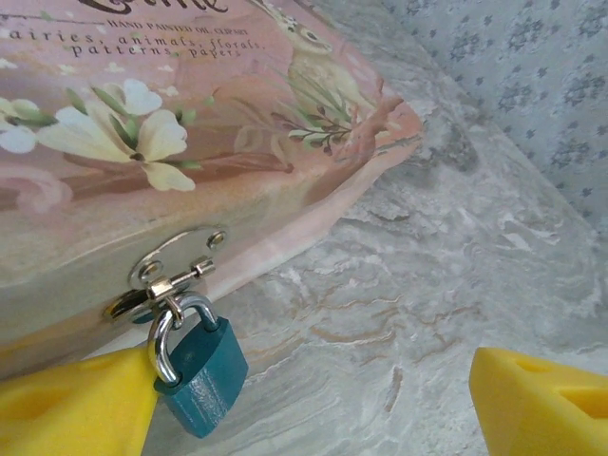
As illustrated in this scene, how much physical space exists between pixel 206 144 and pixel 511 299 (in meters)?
0.275

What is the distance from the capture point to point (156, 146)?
7.3 cm

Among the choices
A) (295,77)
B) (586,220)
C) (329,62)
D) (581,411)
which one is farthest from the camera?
(586,220)

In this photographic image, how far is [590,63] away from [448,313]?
48.5cm

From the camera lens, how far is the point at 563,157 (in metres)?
0.544

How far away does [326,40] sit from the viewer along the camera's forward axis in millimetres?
153

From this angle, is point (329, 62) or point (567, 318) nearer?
point (329, 62)

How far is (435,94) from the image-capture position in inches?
18.57

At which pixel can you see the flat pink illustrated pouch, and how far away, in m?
[190,123], 0.082 m

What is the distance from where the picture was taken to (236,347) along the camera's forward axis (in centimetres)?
10.2

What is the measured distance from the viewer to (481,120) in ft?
1.671

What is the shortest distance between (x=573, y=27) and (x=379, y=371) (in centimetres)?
57.4

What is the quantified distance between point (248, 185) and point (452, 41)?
656mm

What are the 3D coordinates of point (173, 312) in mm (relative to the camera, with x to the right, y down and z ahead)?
(-30, 18, 81)

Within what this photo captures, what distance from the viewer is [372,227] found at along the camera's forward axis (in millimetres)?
242

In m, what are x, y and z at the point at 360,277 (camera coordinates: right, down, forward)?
(0.029, 0.028, 0.209)

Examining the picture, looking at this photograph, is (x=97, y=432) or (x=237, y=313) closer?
(x=97, y=432)

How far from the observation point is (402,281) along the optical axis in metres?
0.227

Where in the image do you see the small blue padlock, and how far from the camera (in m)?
(199, 366), 0.087 m
